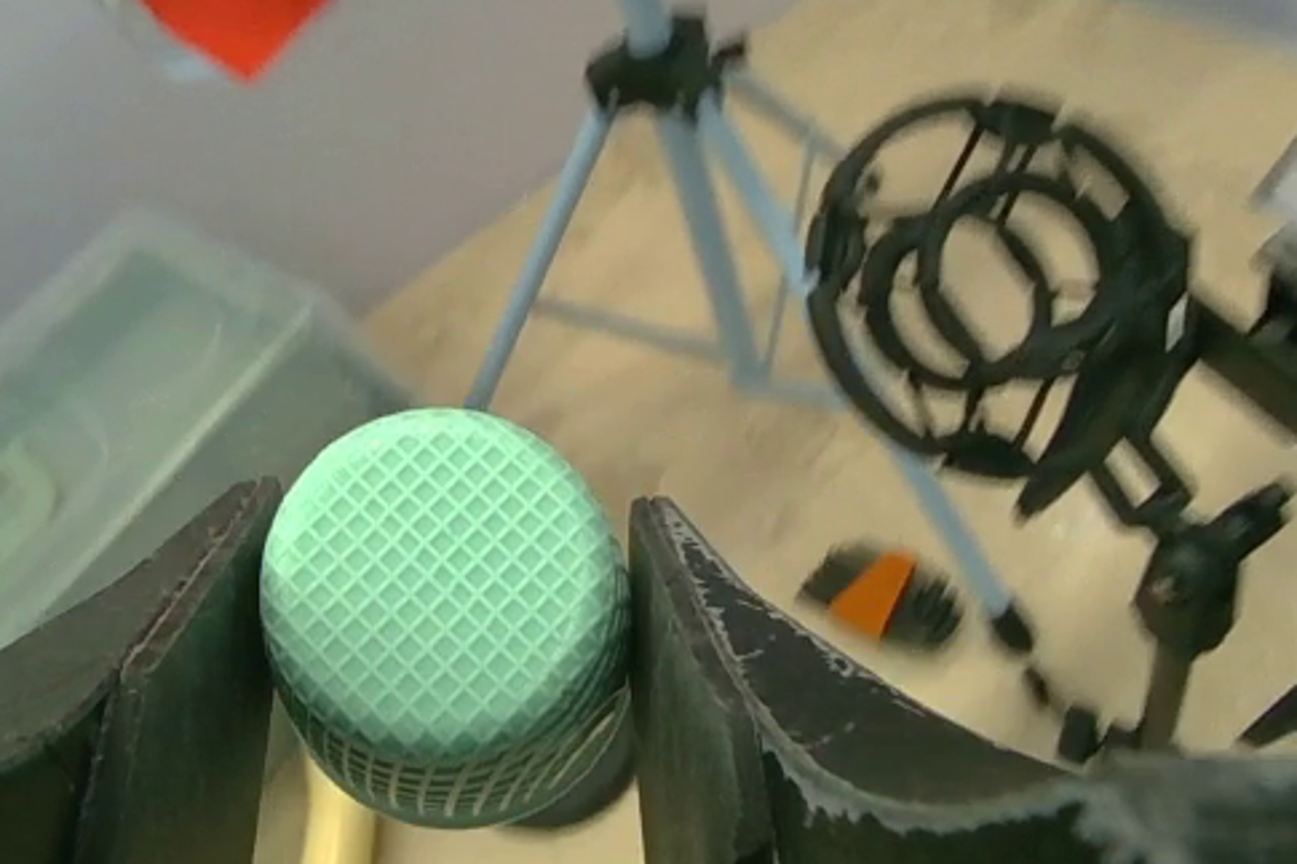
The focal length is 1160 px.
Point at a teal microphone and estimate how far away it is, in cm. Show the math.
Location: (445, 589)
Edges: (445, 410), (445, 825)
Size in pixels = 825 - 410 = 415 px
True size ≈ 4.4 cm
Distance = focal length * true size / size in pixels = 1160 * 4.4 / 415 = 12.3 cm
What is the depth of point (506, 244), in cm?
86.1
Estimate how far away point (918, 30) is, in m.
0.870
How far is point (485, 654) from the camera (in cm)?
11.4
